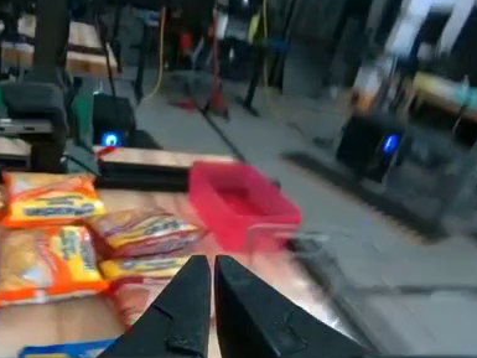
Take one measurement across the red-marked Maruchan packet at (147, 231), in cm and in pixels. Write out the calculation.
True size ≈ 14.0 cm
Opposite edges: (94, 236), (199, 227)
Size in pixels = √((199 − 94)² + (236 − 227)²) = 105 px
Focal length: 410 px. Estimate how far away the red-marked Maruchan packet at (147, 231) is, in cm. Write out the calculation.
Depth = focal length × true size ÷ size in pixels = 410 × 14.0 ÷ 105 = 54.7 cm
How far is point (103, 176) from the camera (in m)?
0.69
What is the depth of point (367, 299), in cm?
202.2
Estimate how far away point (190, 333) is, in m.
0.07
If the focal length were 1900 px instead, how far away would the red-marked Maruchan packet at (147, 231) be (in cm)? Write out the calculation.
Depth = focal length × true size ÷ size in pixels = 1900 × 14.0 ÷ 105 = 253.3 cm
